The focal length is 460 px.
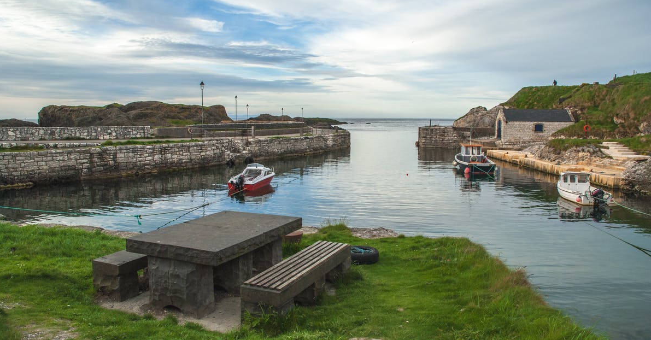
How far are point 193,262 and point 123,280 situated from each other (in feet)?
5.03

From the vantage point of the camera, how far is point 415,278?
874 centimetres

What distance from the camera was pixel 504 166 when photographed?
42865mm

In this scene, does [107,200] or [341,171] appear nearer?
[107,200]

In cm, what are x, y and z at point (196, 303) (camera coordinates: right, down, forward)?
(-189, 196, 672)

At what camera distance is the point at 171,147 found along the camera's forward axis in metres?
36.3

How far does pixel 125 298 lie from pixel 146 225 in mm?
11109

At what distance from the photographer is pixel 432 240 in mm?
11950

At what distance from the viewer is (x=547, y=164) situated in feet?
122

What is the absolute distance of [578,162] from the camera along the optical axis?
36.1 meters

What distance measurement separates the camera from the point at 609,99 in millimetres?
57733

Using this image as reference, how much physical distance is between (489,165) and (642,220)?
16.7 meters

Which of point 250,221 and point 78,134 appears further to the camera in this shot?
point 78,134

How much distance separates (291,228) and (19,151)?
26.0 meters

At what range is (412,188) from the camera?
29.3 m

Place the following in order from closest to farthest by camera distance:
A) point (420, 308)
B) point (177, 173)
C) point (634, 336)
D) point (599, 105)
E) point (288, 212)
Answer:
point (420, 308)
point (634, 336)
point (288, 212)
point (177, 173)
point (599, 105)

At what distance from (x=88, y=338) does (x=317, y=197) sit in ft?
65.1

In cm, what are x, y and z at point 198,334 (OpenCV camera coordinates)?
(-165, 214, 597)

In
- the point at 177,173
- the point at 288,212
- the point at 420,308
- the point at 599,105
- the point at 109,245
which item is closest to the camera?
the point at 420,308

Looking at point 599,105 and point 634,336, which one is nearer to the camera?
point 634,336

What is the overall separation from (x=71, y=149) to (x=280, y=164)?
17965 millimetres

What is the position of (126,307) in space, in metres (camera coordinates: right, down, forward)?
(-3.04, 2.10, 7.01)

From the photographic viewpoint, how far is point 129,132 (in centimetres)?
3911
